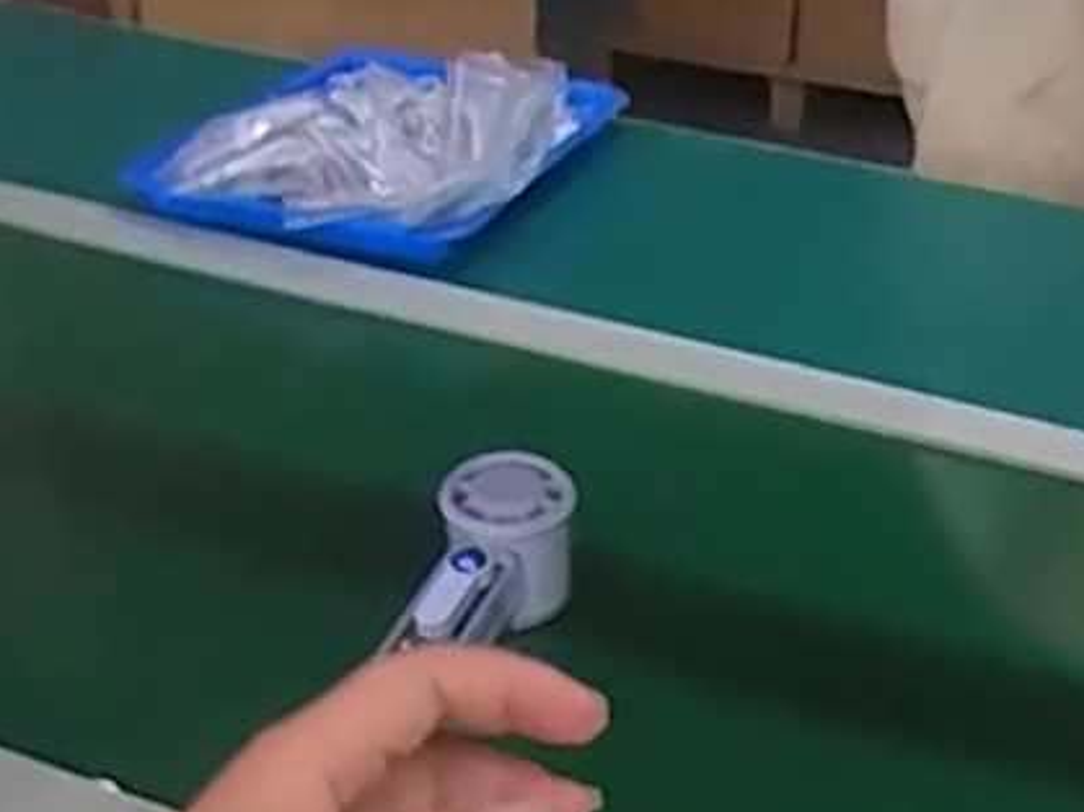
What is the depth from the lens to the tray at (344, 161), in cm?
114.5
